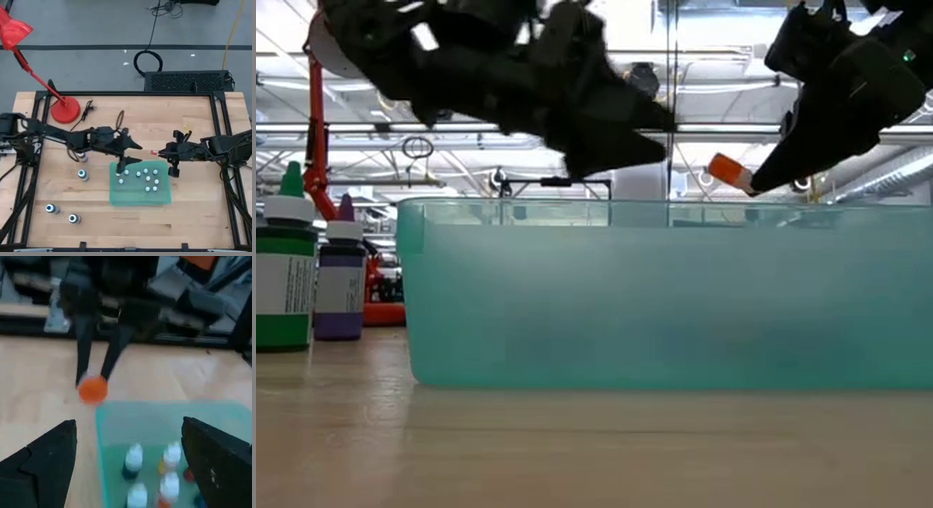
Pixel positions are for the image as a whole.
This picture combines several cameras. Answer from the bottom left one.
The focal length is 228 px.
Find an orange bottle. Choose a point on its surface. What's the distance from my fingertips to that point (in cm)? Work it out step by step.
Where the fingertips would meet: at (127, 424), depth ~ 11.0 cm
Orange bottle: at (92, 389), depth ~ 15.8 cm
Ahead = object depth - fingertip depth = 15.8 - 11.0 = 4.8 cm
Right of the fingertips ~ -2.0 cm
Down from the fingertips ~ -1.6 cm
Total distance = sqrt(ahead**2 + right**2 + down**2) = sqrt(4.8**2 + (-2.0)**2 + (-1.6)**2) = 5.4 cm
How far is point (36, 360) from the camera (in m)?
0.42
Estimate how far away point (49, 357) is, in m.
0.43
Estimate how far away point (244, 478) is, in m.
0.06
